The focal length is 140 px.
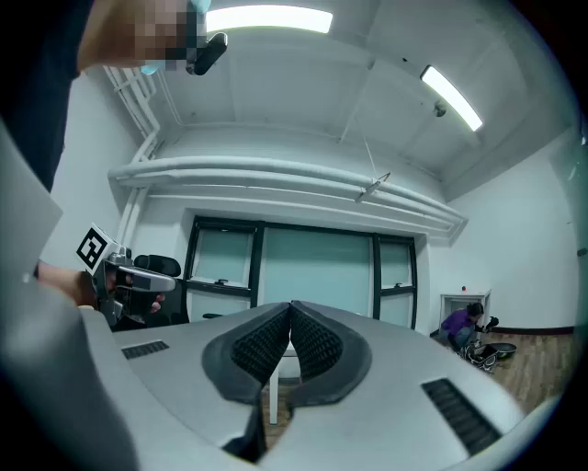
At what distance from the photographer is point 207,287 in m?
1.53

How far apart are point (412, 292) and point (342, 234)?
1.75 meters

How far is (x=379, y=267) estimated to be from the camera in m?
1.87

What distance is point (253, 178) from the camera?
4.226 feet

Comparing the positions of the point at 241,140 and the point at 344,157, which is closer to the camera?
the point at 241,140

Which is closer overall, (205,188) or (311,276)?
(205,188)

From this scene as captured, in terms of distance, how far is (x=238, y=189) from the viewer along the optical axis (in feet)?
5.02

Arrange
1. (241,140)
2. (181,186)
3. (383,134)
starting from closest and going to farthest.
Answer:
1. (181,186)
2. (241,140)
3. (383,134)

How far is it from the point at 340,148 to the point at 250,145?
134.3 cm

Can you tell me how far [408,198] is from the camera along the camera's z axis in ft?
4.42

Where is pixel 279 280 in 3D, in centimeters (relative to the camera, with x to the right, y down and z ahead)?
(-18.1, 61.0, 175.2)

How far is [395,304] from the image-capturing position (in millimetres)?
1855

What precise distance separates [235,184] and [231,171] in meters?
0.14

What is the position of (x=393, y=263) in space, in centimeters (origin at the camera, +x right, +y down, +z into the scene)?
(168.9, 51.1, 202.5)

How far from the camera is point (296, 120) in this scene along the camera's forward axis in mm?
1811

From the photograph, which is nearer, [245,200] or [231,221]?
[245,200]

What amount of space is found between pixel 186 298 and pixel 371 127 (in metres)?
3.77

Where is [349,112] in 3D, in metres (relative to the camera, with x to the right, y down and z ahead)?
(0.834, -1.799, 1.604)

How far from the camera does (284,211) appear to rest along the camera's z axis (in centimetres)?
161.5

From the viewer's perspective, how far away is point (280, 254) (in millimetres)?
1834

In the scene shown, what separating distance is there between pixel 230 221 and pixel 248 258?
22.31 inches

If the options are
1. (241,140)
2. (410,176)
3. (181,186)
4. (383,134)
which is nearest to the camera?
(181,186)

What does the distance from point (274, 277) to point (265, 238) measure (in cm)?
52.6
